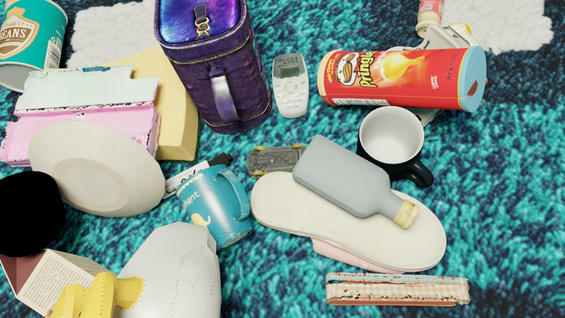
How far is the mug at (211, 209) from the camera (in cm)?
57.1
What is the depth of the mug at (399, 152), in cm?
57.0
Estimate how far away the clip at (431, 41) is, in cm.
61.4
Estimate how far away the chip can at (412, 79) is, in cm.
56.8
